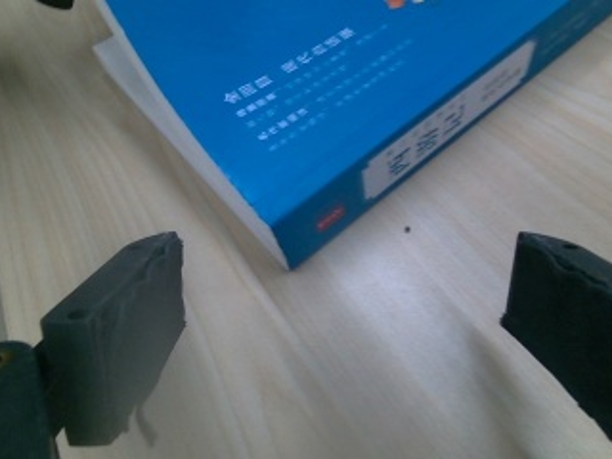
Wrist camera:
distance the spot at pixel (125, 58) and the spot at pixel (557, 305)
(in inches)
approx 9.0 in
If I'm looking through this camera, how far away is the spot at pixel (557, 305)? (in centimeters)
The depth is 7.6 cm.
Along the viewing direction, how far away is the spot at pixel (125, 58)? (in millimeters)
It's about 221 mm away.
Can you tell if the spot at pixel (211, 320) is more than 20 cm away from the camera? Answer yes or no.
no
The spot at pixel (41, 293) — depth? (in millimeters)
Close to 160 mm.
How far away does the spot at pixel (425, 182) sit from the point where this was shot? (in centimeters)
The depth is 15.4 cm.
